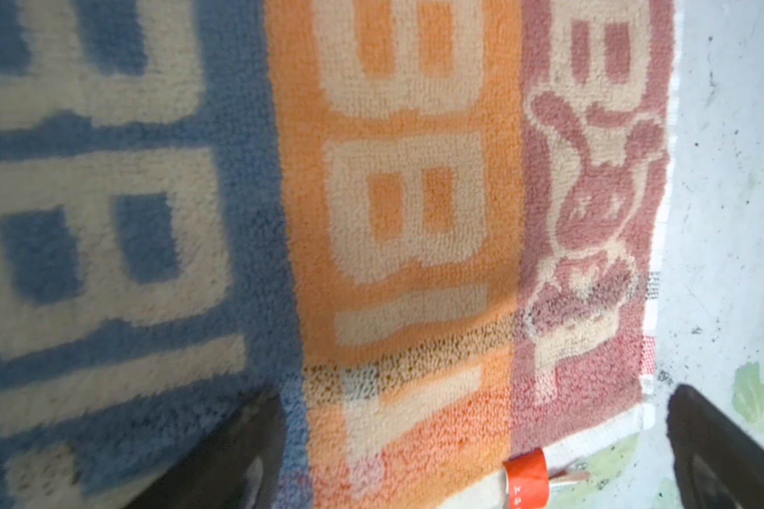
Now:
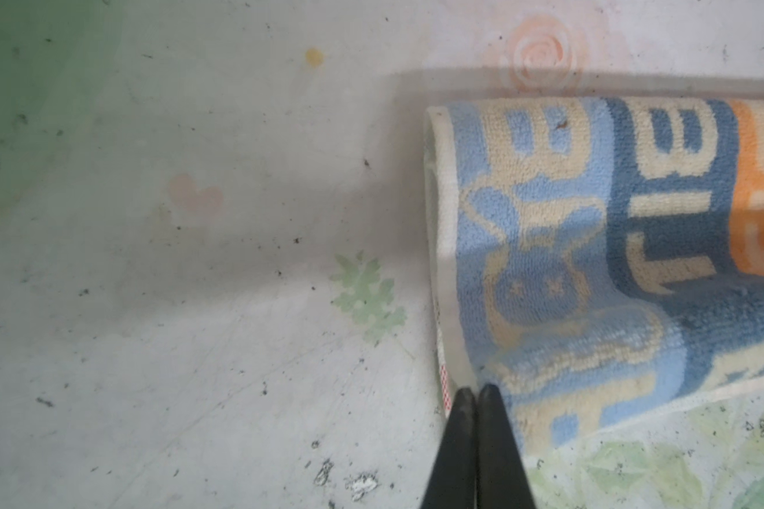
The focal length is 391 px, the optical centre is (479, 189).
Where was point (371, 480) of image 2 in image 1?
out of view
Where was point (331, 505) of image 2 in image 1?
out of view
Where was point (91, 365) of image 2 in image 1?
out of view
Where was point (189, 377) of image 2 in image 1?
out of view
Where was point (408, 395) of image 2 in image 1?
out of view
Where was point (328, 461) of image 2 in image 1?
out of view
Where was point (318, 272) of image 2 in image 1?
out of view
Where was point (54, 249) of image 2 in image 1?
out of view
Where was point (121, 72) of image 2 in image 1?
out of view
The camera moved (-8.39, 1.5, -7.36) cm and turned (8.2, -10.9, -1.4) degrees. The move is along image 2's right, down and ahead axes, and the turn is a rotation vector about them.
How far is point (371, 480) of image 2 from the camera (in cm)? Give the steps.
Match in image 1: out of view, so can't triangulate
Depth ≈ 15.1 cm
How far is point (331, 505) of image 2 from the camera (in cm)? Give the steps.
Match in image 1: out of view, so can't triangulate
Depth ≈ 14.7 cm
